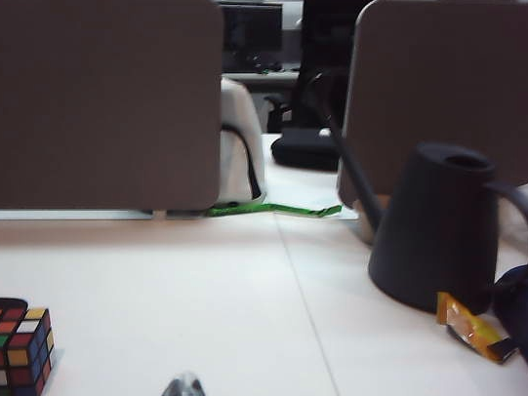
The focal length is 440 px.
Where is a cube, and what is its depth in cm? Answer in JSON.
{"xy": [5, 356], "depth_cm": 36.3}
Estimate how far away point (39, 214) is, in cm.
77.3
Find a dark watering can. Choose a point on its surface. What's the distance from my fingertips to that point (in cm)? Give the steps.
Where the fingertips would meet: pixel (185, 380), depth ≈ 9.6 cm
Dark watering can: pixel (441, 228), depth ≈ 49.5 cm
Forward = object depth - fingertip depth = 49.5 - 9.6 = 39.9 cm
Right of the fingertips ≈ 24.7 cm
Down from the fingertips ≈ -1.3 cm
Straight-line distance = sqrt(forward^2 + right^2 + down^2) = sqrt(39.9^2 + 24.7^2 + (-1.3)^2) = 46.9 cm
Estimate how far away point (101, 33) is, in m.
0.630
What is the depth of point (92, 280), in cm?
57.0
